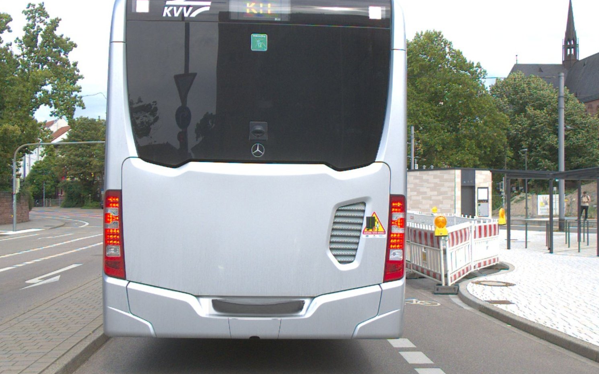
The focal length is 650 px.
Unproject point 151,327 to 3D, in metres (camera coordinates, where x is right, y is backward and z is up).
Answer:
(-1.16, -5.07, -1.05)

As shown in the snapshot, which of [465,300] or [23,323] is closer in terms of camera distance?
[23,323]

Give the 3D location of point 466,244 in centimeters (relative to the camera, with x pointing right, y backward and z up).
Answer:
(327, -1282, -107)

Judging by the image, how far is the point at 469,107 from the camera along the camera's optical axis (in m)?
74.2

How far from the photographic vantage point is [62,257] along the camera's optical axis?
64.3 ft

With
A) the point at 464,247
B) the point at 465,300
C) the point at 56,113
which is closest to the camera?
the point at 465,300

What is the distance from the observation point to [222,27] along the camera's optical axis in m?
5.15

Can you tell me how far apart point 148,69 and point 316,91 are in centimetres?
134

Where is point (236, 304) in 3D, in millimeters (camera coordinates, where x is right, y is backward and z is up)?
(-500, -5184, -899)

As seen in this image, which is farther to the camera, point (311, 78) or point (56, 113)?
point (56, 113)

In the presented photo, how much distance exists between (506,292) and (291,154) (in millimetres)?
6736

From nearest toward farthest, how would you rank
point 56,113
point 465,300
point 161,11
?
1. point 161,11
2. point 465,300
3. point 56,113

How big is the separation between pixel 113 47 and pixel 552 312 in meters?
6.61

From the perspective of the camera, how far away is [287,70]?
519cm

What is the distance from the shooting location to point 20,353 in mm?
5969

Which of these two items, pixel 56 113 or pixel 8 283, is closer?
pixel 8 283

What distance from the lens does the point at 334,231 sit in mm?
5222

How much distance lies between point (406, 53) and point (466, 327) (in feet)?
13.4

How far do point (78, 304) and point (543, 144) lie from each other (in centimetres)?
7535

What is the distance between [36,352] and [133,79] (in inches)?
107

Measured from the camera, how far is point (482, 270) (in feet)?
47.5

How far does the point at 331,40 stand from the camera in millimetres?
5190

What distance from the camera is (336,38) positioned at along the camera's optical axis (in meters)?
5.26
